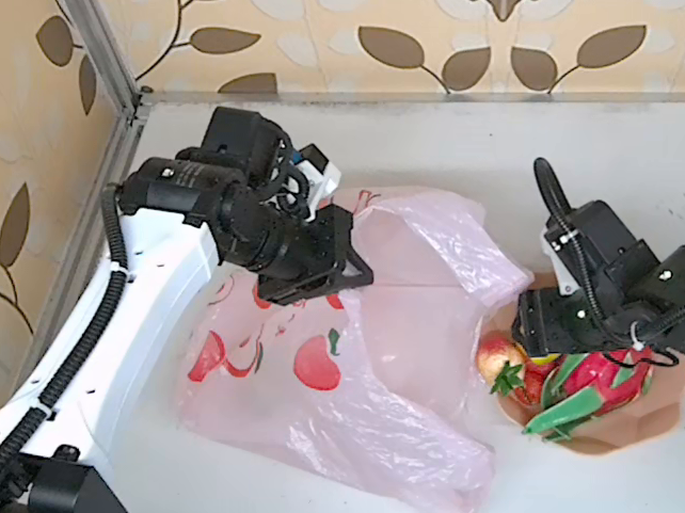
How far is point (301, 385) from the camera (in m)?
0.750
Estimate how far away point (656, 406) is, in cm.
87.9
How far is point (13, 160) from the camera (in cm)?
97.9
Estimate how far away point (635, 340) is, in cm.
62.2
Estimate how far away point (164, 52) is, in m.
1.213
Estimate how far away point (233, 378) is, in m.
0.820
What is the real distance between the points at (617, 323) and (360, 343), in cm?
24.1
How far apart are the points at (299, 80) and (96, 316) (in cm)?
78.9
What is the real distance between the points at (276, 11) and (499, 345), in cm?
59.9
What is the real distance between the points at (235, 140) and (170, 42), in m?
0.631
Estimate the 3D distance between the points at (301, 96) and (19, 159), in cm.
41.6
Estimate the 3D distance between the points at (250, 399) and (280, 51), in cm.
56.3
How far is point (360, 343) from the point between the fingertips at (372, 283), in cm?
7.1
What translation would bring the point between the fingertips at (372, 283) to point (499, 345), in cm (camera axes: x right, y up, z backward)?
13.1, -7.6, -6.4
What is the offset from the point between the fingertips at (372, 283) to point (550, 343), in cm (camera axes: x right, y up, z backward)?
17.5, -5.7, 1.9
